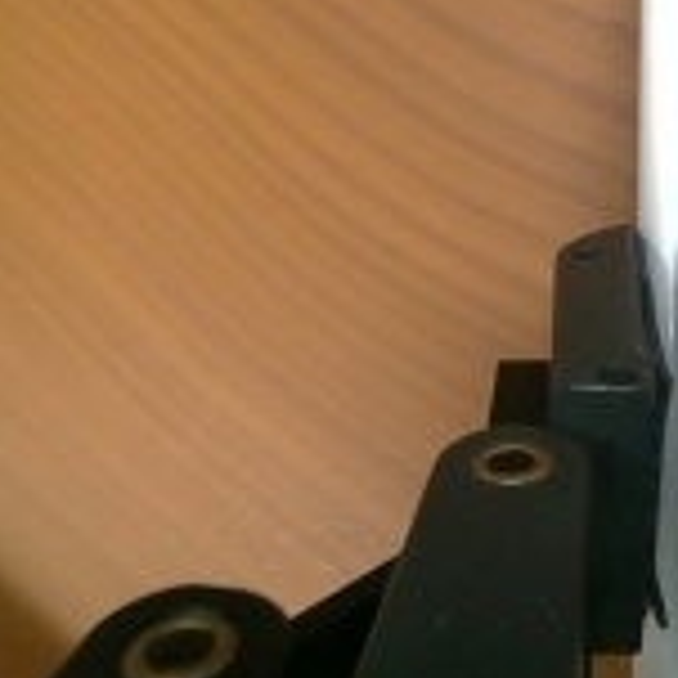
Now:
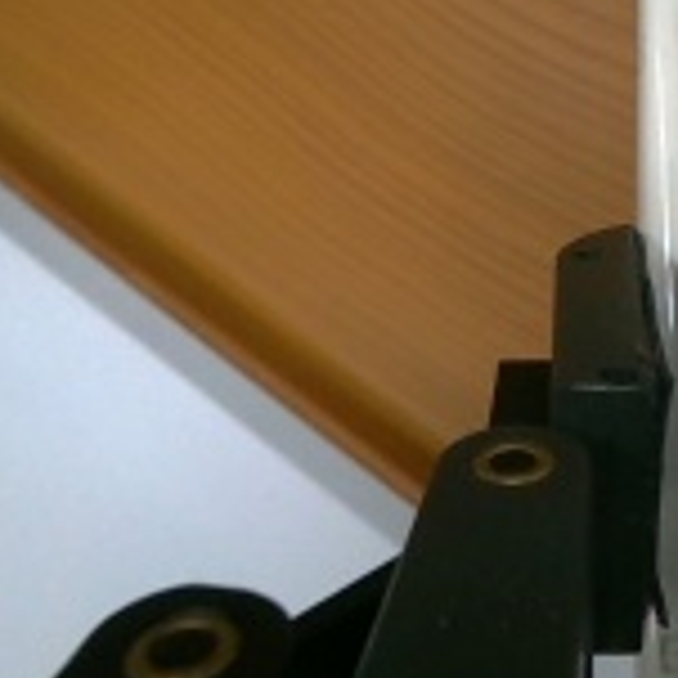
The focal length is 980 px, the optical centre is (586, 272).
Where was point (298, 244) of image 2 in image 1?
[96, 501]
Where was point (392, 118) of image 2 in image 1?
[228, 336]
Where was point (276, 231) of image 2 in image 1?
[69, 481]
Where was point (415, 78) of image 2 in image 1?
[260, 283]
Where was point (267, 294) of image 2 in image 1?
[50, 567]
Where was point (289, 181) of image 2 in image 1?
[91, 415]
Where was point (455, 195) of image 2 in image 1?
[300, 444]
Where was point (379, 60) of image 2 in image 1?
[217, 256]
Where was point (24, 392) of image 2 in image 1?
out of view
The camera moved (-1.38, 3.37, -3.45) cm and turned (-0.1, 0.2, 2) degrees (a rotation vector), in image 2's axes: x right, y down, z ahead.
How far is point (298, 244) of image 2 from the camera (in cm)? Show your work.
Same point in image 1: (96, 501)
Lens distortion: small
Corrected for the turn = (96, 501) rotated by (0.1, -0.2, -2) degrees = (100, 517)
Disparity in y = 517 - 244 = 273 px
Pixels from centre = 517 - 272 = 245 px
Depth = (focal length * move down - pixels from centre * move ahead) / disparity = (980 * 3.37 - 245 * (-3.45)) / 273 = (3302.6 - (-845.25)) / 273 = 4147.85 / 273 = 15.2 cm
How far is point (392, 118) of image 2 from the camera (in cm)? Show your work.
Same point in image 1: (228, 336)
Lens distortion: small
Corrected for the turn = (228, 336) rotated by (0.1, -0.2, -2) degrees = (227, 347)
Disparity in y = 347 - 118 = 229 px
Pixels from centre = 347 - 272 = 75 px
Depth = (focal length * move down - pixels from centre * move ahead) / disparity = (980 * 3.37 - 75 * (-3.45)) / 229 = (3302.6 - (-258.75)) / 229 = 3561.35 / 229 = 15.6 cm
